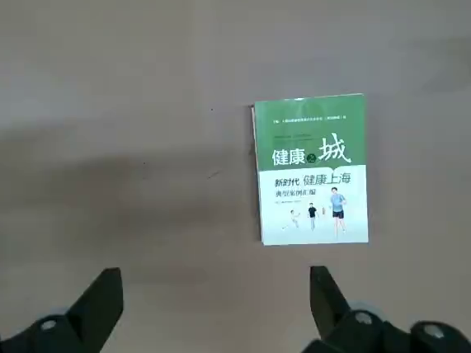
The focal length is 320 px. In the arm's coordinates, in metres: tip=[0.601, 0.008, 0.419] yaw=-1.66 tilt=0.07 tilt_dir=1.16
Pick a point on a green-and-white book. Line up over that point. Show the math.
Green-and-white book: at (312, 169)
Going straight down, the gripper lands at: (247, 165)
Offset right in the image: about 0.107 m
Offset up in the image: about -0.002 m
Image right, in the arm's axes = (cos(yaw), sin(yaw)) = (cos(-1.66), sin(-1.66)) = (-0.089, -0.996)
Image up, in the arm's axes = (-sin(yaw), cos(yaw)) = (0.996, -0.089)
Move = offset right * image right + offset up * image up = 0.107 * (-0.089, -0.996) + (-0.002) * (0.996, -0.089) = (-0.012, -0.106) m
Target = tip + move = (0.601, 0.008) + (-0.012, -0.106) = (0.589, -0.098) m
Length of the move = sqrt((-0.012)^2 + (-0.106)^2) = 0.107 m
Lined up already (within 0.02 m)? 0.107 >= 0.02, so no
